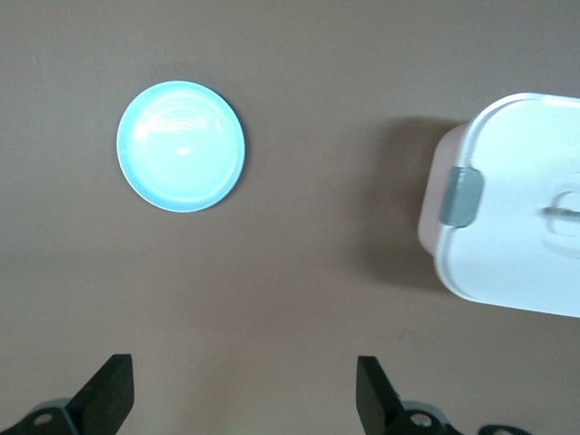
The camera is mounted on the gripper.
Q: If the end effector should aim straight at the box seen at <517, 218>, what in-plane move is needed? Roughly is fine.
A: right by 29 cm, up by 6 cm
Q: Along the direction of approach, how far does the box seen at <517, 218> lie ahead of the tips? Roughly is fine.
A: ~26 cm
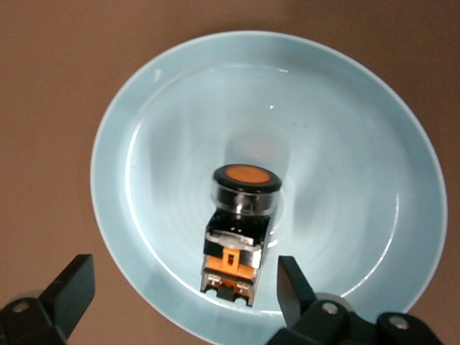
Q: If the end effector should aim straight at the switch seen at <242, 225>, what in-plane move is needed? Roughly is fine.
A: right by 3 cm, up by 3 cm
